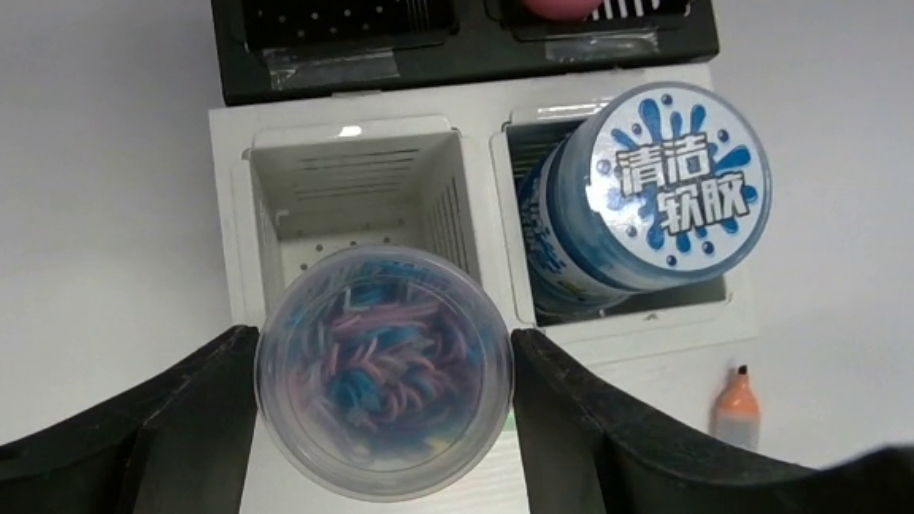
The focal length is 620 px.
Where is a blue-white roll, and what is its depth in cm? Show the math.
Position in the image: (651, 200)
Endpoints: (523, 219), (766, 161)
Size in pixels = √((766 − 523)² + (219 − 161)²) = 250 px
Actual size ≈ 8.0 cm
Depth = focal length × actual size ÷ size in pixels = 620 × 8.0 ÷ 250 = 19.8 cm
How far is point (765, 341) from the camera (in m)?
0.364
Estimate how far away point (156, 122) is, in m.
0.334
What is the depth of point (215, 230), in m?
0.332
